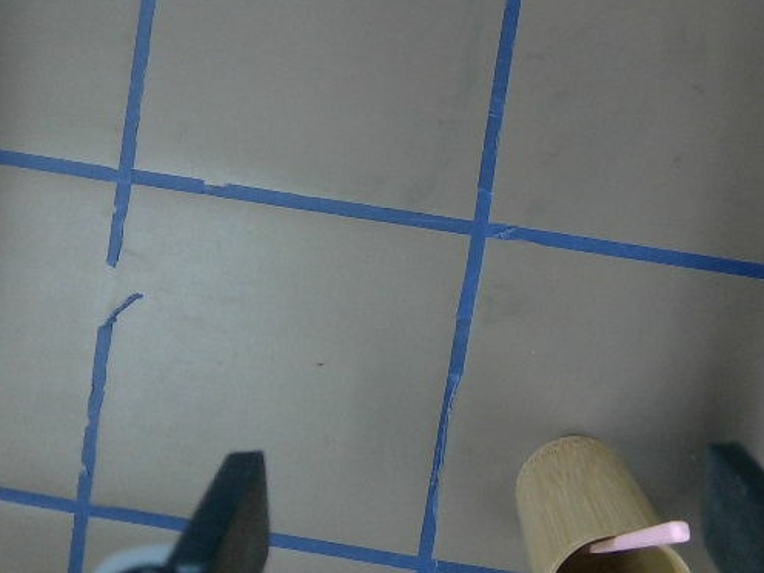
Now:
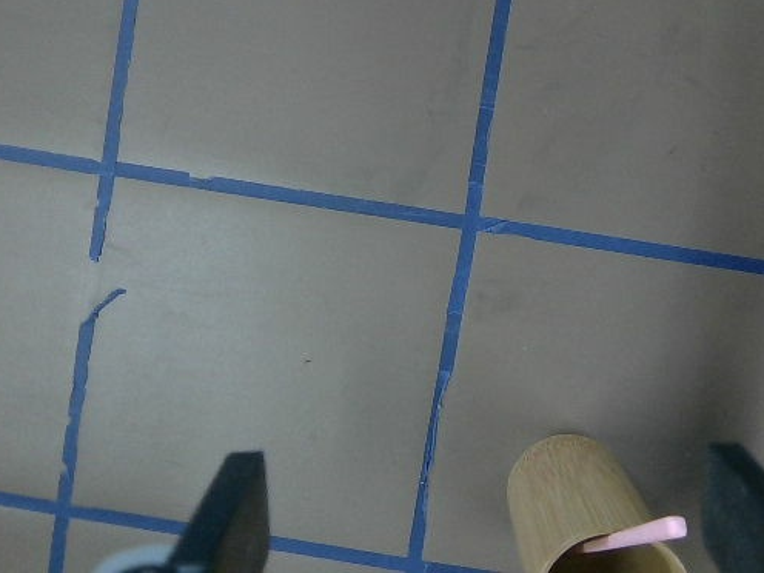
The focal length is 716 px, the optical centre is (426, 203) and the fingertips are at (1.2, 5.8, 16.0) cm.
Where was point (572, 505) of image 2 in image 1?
[579, 507]
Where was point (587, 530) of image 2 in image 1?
[594, 532]
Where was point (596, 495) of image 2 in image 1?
[603, 497]
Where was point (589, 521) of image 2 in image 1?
[595, 523]
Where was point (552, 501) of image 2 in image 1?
[559, 503]
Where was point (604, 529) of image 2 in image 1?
[610, 531]
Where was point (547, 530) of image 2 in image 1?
[555, 531]
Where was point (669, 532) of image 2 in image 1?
[673, 536]
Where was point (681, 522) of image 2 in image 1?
[685, 527]
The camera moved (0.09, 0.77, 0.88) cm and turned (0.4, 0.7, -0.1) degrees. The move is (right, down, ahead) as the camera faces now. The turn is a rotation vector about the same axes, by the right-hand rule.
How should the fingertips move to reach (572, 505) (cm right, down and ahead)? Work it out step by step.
In image 1: (579, 507)
Lens distortion: small
Corrected for the turn = (579, 507) rotated by (-0.4, -0.7, 0.1) degrees = (570, 512)
Parallax in y = 512 - 505 = 7 px, too small to triangulate
Depth ≈ 38.3 cm
Right of the camera = (x - centre x) · depth / focal length = (572 - 426) · 38.3 / 716 = 7.8 cm
Down from the camera = (y - centre y) · depth / focal length = (505 - 203) · 38.3 / 716 = 16.2 cm
Offset = (right, down, depth) - fingertips = (7.8, 16.2, 38.3) - (1.2, 5.8, 16.0) = (6.6, 10.4, 22.3) cm
Between the fingers? no
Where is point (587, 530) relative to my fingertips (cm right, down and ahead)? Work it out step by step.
In image 1: (594, 532)
Lens distortion: small
Corrected for the turn = (594, 532) rotated by (-0.4, -0.7, 0.1) degrees = (585, 537)
Parallax in y = 537 - 530 = 7 px, too small to triangulate
Depth ≈ 35.7 cm
Right of the camera = (x - centre x) · depth / focal length = (587 - 426) · 35.7 / 716 = 8.0 cm
Down from the camera = (y - centre y) · depth / focal length = (530 - 203) · 35.7 / 716 = 16.3 cm
Offset = (right, down, depth) - fingertips = (8.0, 16.3, 35.7) - (1.2, 5.8, 16.0) = (6.8, 10.5, 19.7) cm
Between the fingers? no
